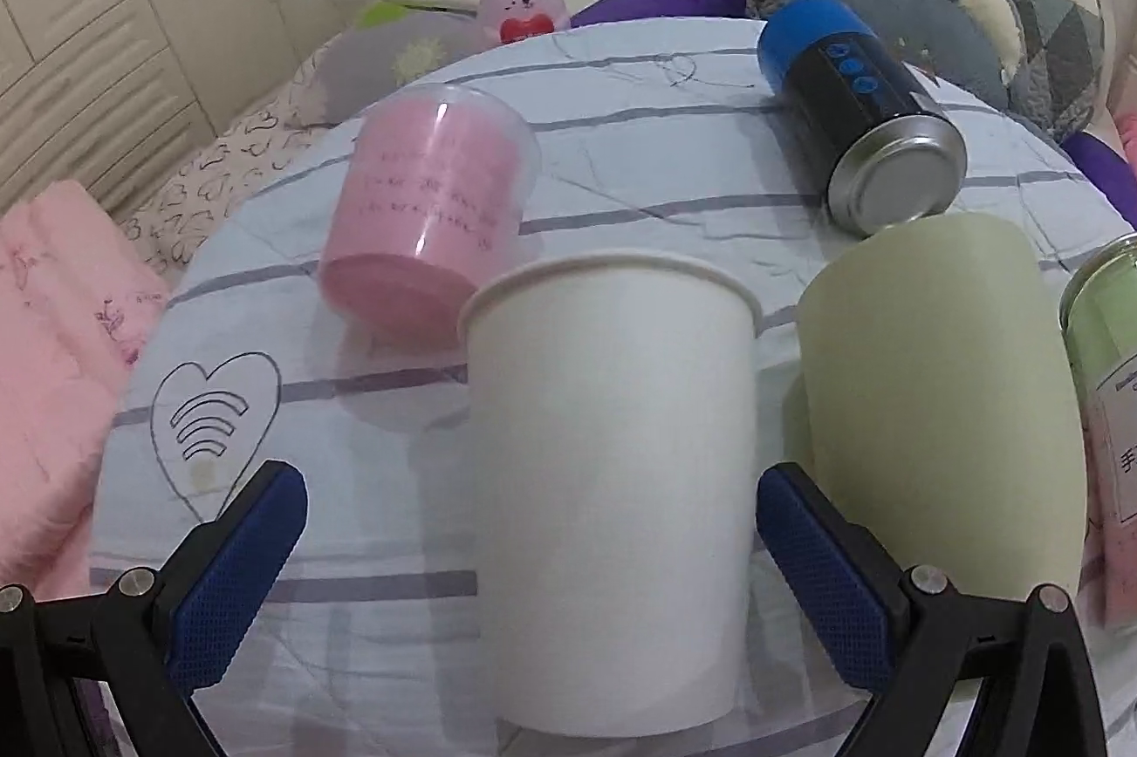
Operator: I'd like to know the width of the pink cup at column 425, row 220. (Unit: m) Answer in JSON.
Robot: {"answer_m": 0.059}
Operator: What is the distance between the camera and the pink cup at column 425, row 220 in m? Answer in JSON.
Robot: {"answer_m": 0.147}
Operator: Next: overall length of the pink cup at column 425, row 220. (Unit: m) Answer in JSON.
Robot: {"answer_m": 0.086}
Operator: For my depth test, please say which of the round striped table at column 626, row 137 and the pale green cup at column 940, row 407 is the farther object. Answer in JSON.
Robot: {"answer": "round striped table"}
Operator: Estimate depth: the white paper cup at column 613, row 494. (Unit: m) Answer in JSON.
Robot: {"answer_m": 0.088}
